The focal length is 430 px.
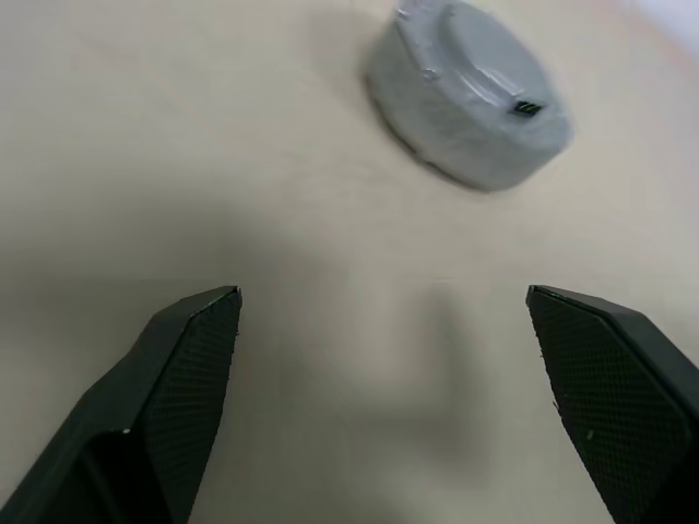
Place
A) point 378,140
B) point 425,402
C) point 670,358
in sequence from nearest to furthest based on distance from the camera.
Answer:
point 670,358
point 425,402
point 378,140

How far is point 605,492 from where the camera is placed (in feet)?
0.23

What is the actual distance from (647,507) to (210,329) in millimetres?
75

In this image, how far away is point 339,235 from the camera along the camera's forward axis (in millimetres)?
133

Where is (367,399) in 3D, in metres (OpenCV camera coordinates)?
(0.005, 0.034, 0.109)

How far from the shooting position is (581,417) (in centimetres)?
7.9

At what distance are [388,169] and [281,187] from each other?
4.4 cm

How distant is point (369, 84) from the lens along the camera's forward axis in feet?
0.57

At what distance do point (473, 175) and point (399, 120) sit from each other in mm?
35

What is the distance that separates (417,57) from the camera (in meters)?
0.15

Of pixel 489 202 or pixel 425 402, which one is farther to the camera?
pixel 489 202

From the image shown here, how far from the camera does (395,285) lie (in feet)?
0.44

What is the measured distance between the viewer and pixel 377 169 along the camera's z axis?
6.09 inches

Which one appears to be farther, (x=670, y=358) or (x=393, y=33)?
(x=393, y=33)

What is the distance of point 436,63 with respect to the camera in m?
0.15

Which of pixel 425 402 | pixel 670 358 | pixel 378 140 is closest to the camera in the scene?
pixel 670 358

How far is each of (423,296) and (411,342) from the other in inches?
0.70

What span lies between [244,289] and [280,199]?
1.34 inches

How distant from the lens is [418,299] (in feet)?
0.44

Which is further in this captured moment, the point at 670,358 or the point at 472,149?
the point at 472,149

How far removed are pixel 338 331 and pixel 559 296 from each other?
5.4 centimetres

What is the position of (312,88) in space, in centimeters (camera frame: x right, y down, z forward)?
(-1.4, -6.5, 16.0)

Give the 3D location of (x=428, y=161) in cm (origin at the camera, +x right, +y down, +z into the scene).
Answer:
(3.1, -4.0, 16.7)
